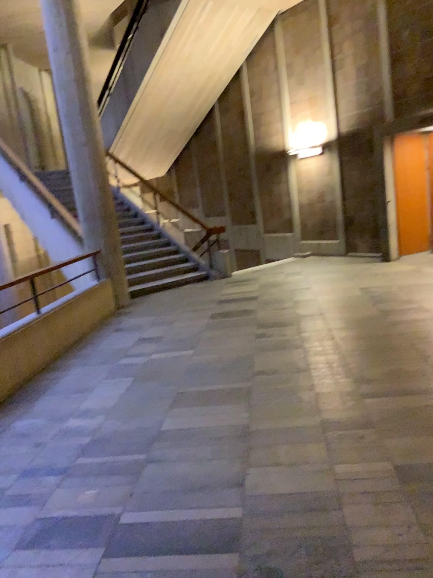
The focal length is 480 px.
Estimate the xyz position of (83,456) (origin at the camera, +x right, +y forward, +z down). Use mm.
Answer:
(-799, 2900, 1048)

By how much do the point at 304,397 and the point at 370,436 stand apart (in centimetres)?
66

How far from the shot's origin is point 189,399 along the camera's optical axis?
11.5ft

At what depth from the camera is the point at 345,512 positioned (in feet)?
6.90

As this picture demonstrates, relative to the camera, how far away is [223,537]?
2.06 m

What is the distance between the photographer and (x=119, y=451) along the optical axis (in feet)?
9.51

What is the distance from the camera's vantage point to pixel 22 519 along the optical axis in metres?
2.36

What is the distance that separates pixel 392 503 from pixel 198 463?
1.03m

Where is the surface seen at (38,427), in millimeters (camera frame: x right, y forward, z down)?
(-1256, 3398, 1020)

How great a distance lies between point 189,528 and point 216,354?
226 cm

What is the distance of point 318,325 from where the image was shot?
481 cm

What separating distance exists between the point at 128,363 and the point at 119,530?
2.31m

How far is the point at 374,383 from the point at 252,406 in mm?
877

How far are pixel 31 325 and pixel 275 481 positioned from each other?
3.12 metres

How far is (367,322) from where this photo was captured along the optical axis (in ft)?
15.4

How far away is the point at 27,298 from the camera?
4.82m

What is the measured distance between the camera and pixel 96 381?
13.5 ft

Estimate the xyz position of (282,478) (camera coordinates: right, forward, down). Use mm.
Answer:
(334, 2410, 985)
